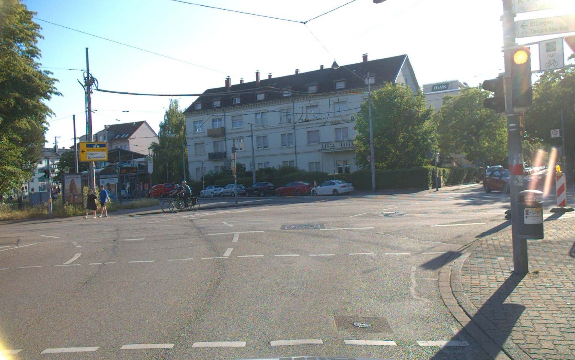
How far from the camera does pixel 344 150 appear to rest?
68146 millimetres

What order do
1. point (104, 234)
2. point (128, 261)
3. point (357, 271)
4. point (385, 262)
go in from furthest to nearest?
point (104, 234) > point (128, 261) > point (385, 262) > point (357, 271)

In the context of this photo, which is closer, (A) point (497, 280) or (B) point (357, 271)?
(A) point (497, 280)

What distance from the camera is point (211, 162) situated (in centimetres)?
7942

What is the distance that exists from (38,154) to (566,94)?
1741 inches

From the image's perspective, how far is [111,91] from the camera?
3235cm

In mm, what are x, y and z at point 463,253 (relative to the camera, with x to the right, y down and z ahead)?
(3228, 1366, 9104)

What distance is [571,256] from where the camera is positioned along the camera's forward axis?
7.89 m

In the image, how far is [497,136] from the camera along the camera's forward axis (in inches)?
2957

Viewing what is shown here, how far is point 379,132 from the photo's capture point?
49337 millimetres

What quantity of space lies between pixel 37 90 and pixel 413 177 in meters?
30.5

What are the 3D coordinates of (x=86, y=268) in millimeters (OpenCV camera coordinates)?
(-3753, 1582, 8836)

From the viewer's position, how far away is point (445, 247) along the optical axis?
32.0 ft

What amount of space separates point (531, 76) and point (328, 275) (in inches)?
158

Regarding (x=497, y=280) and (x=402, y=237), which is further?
(x=402, y=237)

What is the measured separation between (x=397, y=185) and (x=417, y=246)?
3447 cm

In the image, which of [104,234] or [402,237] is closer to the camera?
[402,237]

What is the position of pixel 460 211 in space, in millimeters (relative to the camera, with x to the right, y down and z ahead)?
(6001, 1157, 17249)

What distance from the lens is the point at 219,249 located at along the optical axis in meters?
10.3

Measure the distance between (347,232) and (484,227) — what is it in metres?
3.58

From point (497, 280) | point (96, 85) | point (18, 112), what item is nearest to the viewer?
point (497, 280)

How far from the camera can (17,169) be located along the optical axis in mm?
33721

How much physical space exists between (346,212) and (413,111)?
107 feet
